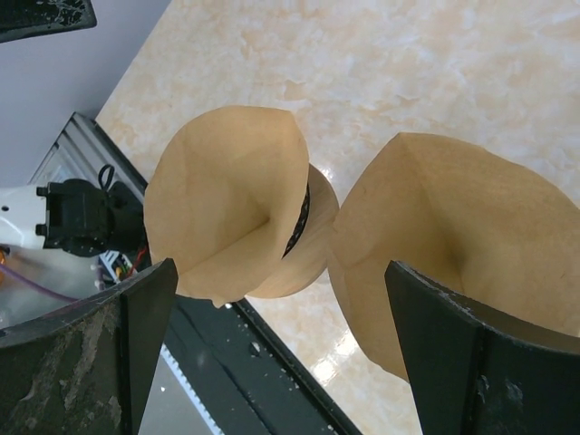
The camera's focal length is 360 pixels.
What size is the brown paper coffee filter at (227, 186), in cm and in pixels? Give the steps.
Physical span ~ 11.5 cm
Endpoints: (193, 297), (252, 107)
Span in the image = sqrt((252 - 193)**2 + (297 - 107)**2) = 199 px
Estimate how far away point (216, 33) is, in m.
0.548
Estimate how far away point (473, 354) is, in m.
0.082
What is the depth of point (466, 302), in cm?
9.9
